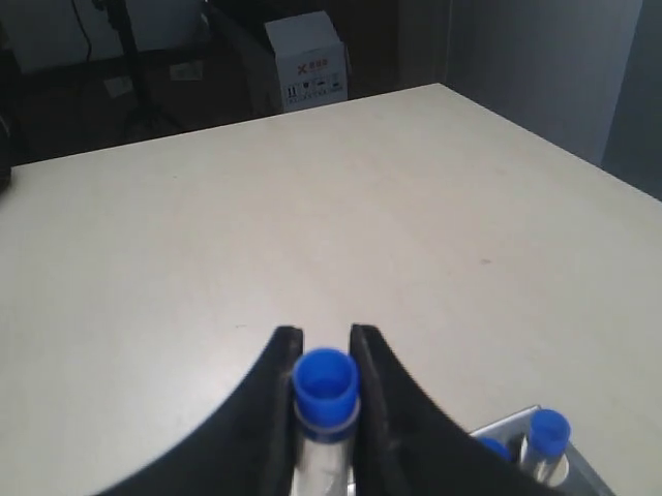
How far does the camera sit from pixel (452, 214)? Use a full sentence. Measured from the camera, pixel (452, 214) is 49.1 centimeters away.
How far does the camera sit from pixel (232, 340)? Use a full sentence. Measured from the camera, pixel (232, 340) is 36.9 centimeters away.
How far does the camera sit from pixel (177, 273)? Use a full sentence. Measured from the camera, pixel (177, 273) is 43.9 centimeters away.
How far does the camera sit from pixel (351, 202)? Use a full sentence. Measured from the camera, pixel (351, 202) is 52.3 centimeters away.
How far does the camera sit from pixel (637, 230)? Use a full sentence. Measured from the camera, pixel (637, 230) is 45.1 centimeters away.
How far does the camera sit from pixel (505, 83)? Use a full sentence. Measured from the camera, pixel (505, 83) is 123.2 centimeters away.
